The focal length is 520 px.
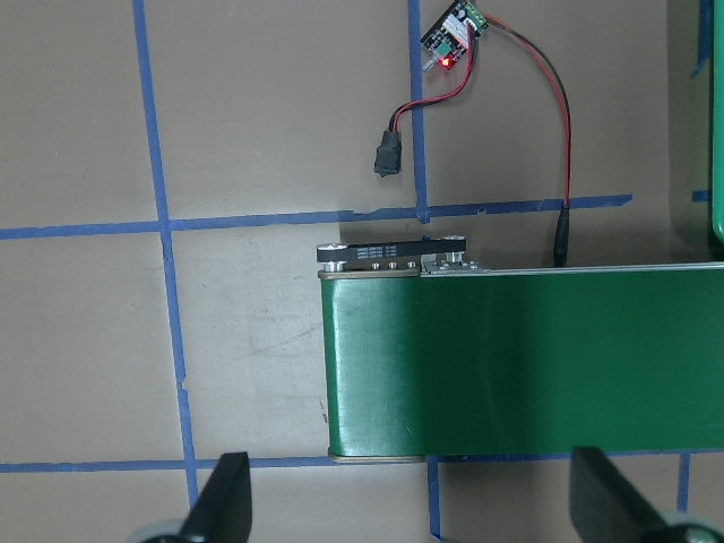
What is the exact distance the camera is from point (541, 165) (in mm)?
463

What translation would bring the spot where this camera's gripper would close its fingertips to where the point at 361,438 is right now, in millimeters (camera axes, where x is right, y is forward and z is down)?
(-15, 271, 78)

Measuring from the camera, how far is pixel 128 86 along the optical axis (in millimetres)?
470

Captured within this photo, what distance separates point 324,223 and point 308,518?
296 millimetres

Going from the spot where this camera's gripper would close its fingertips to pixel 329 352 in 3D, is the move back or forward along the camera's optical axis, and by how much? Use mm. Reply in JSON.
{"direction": "forward", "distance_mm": 265}

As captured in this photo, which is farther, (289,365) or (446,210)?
(289,365)

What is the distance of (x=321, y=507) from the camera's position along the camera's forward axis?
1.720ft

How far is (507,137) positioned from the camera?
0.461m

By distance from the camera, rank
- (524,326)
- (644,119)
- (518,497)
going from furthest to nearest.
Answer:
(518,497), (644,119), (524,326)

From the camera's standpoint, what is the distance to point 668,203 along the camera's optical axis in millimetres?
463

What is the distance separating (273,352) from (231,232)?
0.395 feet

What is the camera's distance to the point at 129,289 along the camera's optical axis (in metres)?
0.499

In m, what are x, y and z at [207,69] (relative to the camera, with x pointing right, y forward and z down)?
(-0.140, 0.465, -0.181)

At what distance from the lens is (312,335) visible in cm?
49.8

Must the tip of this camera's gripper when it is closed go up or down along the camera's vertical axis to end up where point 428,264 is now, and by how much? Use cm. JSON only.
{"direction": "up", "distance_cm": 6.5}

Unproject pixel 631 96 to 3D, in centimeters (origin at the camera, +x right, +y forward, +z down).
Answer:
(23.0, 45.2, -15.3)

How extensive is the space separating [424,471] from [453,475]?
0.028 m

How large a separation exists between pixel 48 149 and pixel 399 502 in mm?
473

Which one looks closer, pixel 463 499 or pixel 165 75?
pixel 165 75

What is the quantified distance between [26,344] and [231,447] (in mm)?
224

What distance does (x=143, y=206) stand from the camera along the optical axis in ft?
1.596

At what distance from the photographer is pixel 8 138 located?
48.3 cm

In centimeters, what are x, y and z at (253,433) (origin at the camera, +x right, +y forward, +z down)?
(-10.9, 51.6, 15.8)

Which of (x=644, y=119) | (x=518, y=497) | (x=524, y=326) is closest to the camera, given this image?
(x=524, y=326)

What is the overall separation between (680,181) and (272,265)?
0.372 meters

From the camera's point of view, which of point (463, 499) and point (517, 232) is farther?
point (463, 499)

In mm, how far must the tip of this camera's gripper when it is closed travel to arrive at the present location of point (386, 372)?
263
